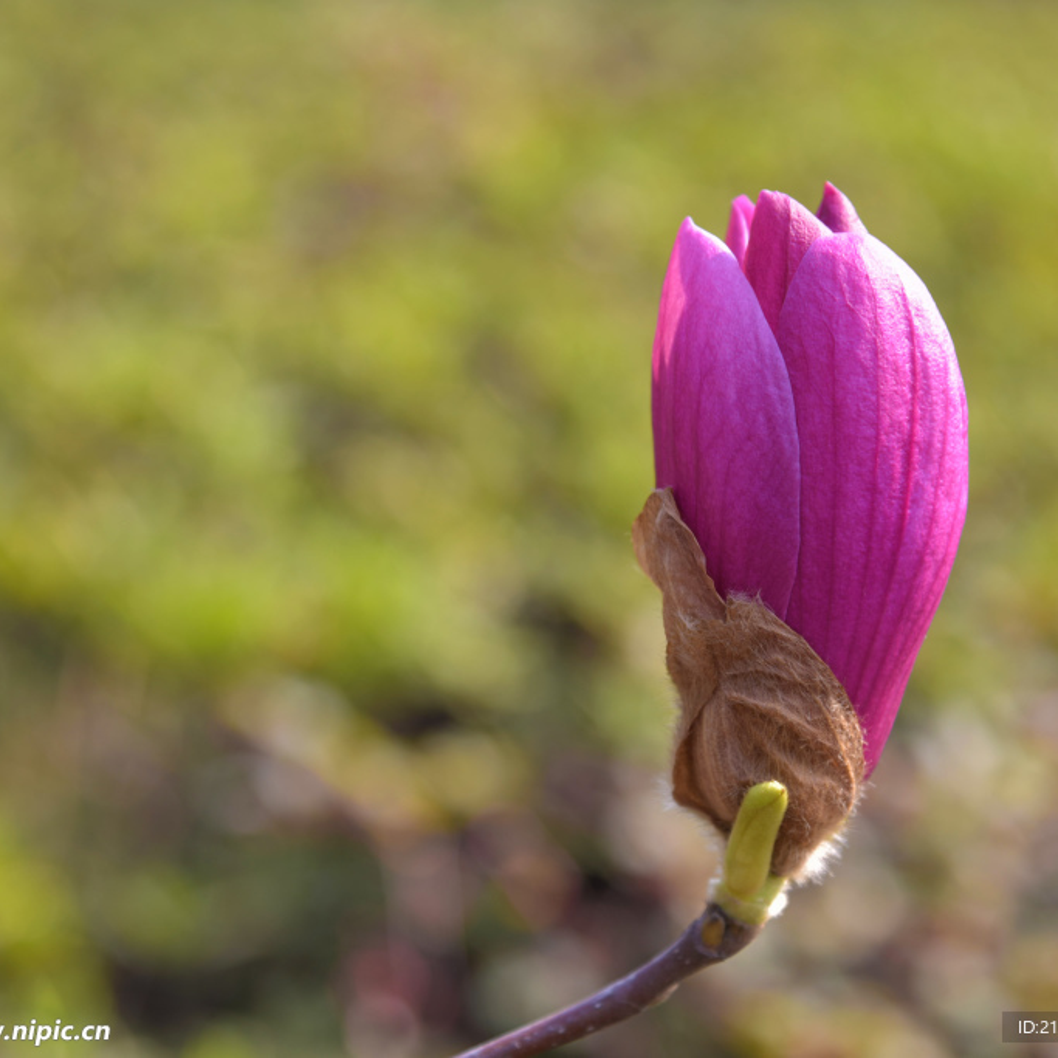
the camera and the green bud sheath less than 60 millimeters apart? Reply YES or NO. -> NO
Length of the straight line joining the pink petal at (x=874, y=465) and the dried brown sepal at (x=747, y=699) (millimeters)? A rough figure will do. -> around 24 millimeters
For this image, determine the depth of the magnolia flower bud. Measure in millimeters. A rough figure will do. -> around 147 millimeters
